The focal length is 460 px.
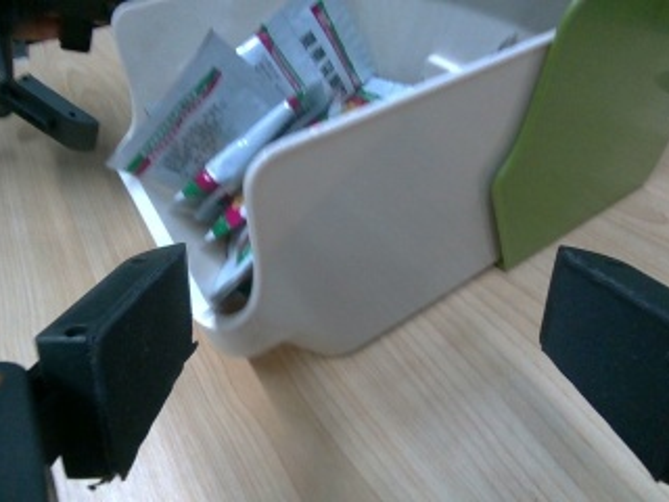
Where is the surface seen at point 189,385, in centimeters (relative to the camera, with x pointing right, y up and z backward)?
(-6.1, -5.6, -18.8)

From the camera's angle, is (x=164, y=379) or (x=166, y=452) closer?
(x=164, y=379)

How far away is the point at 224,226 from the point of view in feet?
0.589

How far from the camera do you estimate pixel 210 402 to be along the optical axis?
0.599ft

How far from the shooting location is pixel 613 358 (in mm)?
79

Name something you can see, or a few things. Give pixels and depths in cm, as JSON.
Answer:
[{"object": "green lid", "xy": [611, 116], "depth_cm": 18.7}]

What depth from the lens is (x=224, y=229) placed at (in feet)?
0.588

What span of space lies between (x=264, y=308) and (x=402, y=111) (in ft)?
0.230

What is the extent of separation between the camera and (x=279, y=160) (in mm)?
107

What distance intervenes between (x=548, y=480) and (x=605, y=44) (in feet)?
0.489

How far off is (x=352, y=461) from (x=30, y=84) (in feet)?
0.735

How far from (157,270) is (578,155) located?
17.8cm

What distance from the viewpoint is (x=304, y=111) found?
0.607 feet

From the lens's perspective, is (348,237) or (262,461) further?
(262,461)

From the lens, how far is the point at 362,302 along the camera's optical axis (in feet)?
0.570

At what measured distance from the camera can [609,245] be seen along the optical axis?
23.5 cm

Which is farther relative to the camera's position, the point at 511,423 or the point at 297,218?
the point at 511,423

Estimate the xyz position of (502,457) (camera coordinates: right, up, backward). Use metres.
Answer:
(0.060, -0.074, -0.164)
